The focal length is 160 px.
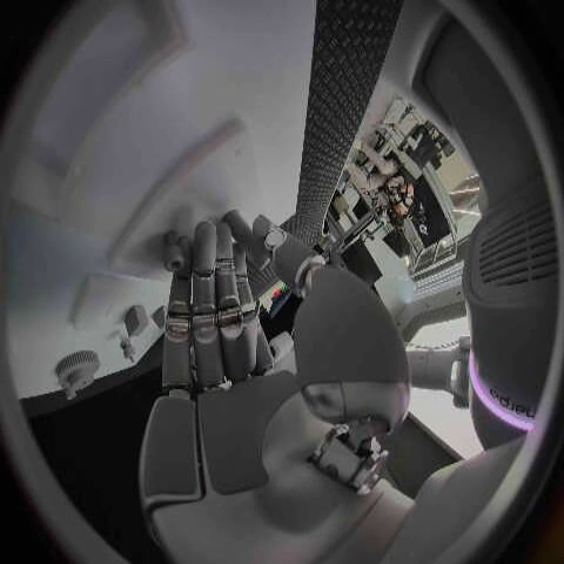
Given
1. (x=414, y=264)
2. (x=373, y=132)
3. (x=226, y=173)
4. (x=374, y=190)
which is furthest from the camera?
(x=414, y=264)

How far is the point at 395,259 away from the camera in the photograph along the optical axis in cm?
304.3

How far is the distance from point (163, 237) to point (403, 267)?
13.776 ft

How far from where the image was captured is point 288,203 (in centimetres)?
18.6

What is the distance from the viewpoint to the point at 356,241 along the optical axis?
1200mm

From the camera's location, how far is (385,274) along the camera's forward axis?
322.3cm

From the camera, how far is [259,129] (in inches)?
3.01

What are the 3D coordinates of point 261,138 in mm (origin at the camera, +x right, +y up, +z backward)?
(-11, 72, -83)

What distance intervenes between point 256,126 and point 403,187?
9.762ft

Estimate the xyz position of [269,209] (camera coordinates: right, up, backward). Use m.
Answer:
(-0.009, 0.062, -0.164)

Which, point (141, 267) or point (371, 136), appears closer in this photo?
point (141, 267)

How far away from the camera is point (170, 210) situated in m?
0.08

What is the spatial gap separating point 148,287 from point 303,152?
0.17 meters

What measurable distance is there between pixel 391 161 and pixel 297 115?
2675 millimetres

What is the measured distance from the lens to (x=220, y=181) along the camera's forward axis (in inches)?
3.49

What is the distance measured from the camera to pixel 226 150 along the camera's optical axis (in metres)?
0.07

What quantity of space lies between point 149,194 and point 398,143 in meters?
2.86

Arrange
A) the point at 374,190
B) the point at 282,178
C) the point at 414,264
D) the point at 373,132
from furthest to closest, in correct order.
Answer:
the point at 414,264 > the point at 374,190 > the point at 373,132 > the point at 282,178

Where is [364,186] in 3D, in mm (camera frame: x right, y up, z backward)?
(1343, 1188, -2067)

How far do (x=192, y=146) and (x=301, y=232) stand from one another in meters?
0.29

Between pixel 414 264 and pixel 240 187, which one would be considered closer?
pixel 240 187

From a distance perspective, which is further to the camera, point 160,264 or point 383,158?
point 383,158

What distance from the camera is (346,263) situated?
3.957 feet
